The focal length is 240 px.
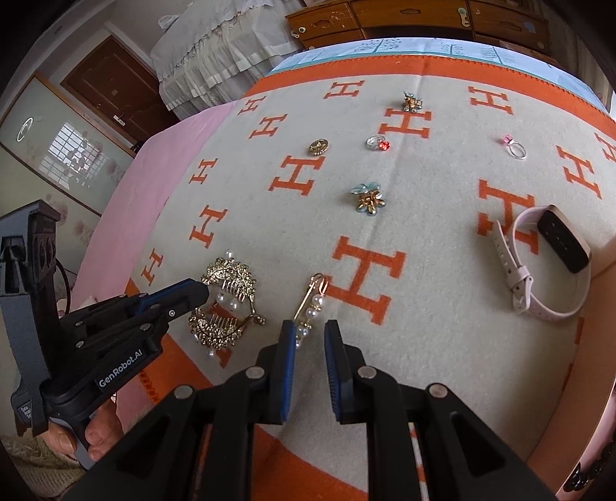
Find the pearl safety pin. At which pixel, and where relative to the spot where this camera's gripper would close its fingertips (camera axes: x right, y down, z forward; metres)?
(310, 308), offset (0.000, -0.010, 0.015)

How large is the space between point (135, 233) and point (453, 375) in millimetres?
922

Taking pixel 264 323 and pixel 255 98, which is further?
pixel 255 98

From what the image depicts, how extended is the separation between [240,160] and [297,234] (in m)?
0.150

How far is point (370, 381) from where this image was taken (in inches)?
2.88

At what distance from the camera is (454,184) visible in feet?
0.434

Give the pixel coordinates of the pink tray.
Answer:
(589,347)

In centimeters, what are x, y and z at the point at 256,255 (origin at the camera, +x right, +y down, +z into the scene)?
(-4.1, -0.8, 18.3)

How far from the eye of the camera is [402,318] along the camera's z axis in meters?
0.120

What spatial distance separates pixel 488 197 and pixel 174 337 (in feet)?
0.940

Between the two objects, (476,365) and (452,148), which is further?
(452,148)

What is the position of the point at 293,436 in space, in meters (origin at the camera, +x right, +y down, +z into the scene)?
(-0.009, 0.106, 0.119)

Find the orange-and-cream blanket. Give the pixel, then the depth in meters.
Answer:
(424,239), 0.130 meters

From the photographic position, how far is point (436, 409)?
5.6cm

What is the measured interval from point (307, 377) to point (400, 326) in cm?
6.2

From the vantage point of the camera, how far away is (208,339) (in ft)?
0.574

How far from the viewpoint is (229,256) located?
19.8cm

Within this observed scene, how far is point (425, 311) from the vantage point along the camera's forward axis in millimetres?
116

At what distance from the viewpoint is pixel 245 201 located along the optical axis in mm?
216
